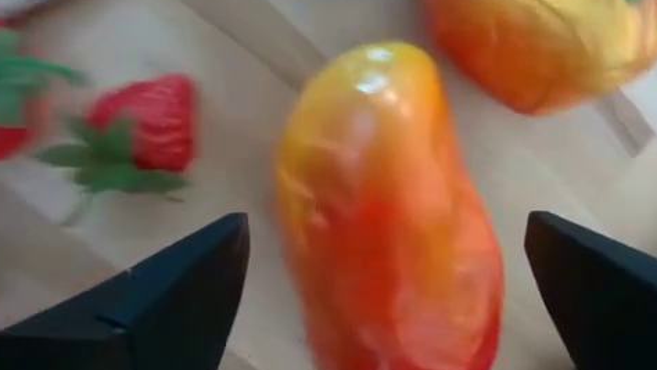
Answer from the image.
Which object has the greater depth, the surface at (563, 298) or the surface at (559, 162)? Answer in a sentence.

The surface at (559, 162) lies farther out.

Can you tell how far the surface at (649, 327) is from the camera? Tell me briefly.

0.067 m, roughly.

Does the surface at (646, 151) appear deeper in the image than the surface at (535, 252)?

Yes.

Depth difference? the surface at (419, 35) vs. the surface at (591, 40). Tell me briefly.

By about 0.054 m.

